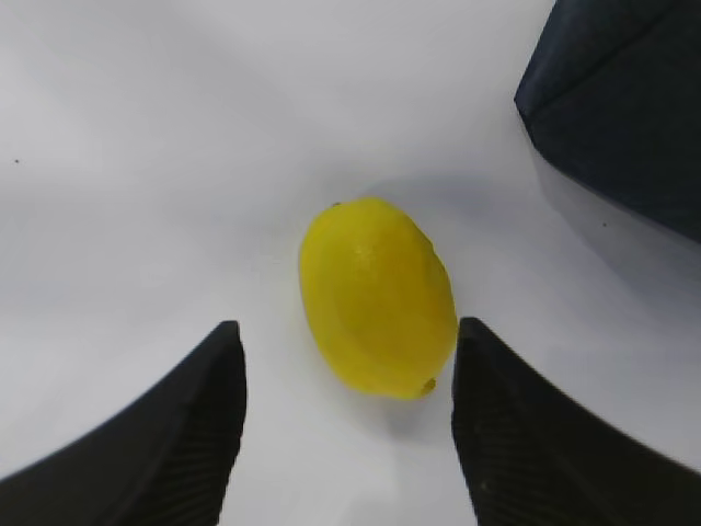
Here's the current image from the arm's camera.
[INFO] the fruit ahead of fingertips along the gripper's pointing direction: 4.6 cm
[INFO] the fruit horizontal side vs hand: Right
